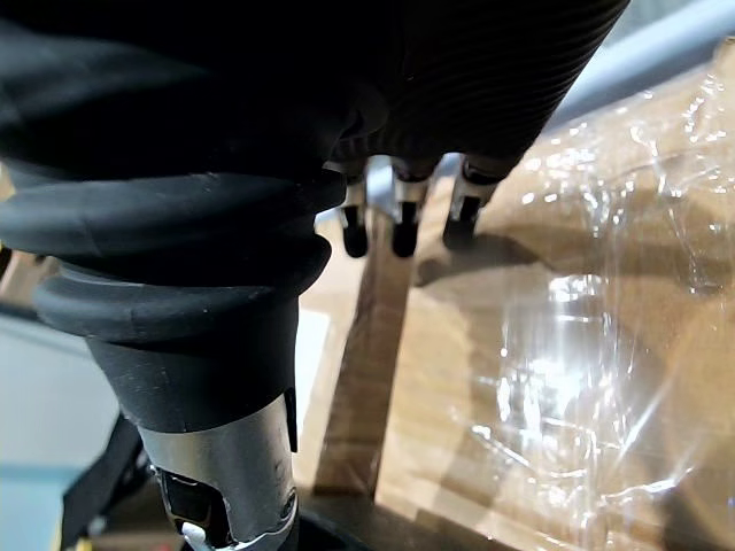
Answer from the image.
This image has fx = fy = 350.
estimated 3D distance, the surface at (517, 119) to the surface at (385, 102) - 31 mm
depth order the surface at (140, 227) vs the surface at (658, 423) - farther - The surface at (658, 423)
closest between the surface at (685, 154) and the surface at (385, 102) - The surface at (385, 102)
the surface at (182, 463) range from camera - 64 mm
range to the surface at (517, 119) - 70 mm
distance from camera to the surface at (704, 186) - 108 mm
